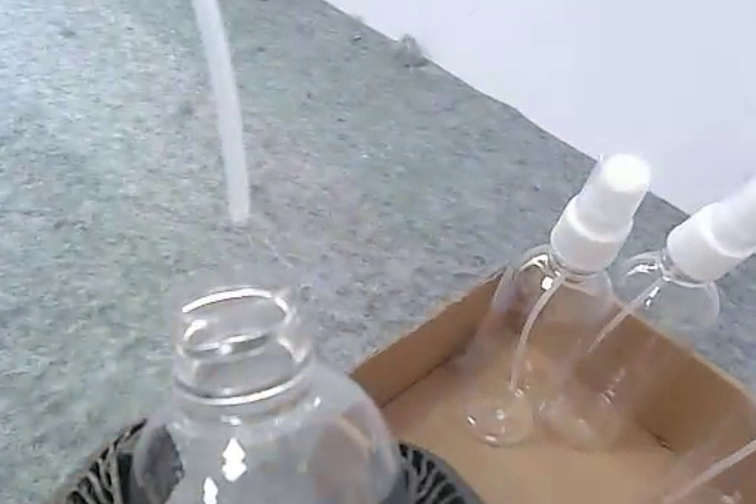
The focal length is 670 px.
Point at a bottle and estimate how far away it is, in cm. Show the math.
Position in the image: (271, 497)
Edge pixels: (132, 472), (401, 472)
Span in the image = 401 − 132 = 269 px
Real span ≈ 4.5 cm
Distance = focal length × real span / span in the image = 670 × 4.5 / 269 = 11.2 cm
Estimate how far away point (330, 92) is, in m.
0.532
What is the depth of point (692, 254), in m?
0.240
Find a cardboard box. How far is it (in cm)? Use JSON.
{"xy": [565, 501], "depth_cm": 30.4}
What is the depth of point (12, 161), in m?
0.429
